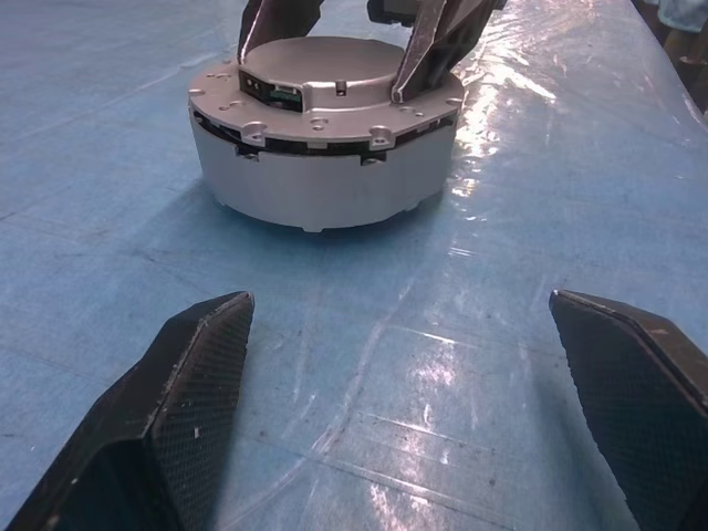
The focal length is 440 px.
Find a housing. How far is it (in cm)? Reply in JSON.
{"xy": [322, 178], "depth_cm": 12.3}
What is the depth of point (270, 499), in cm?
9.1
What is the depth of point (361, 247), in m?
0.147
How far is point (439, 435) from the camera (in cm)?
10.0
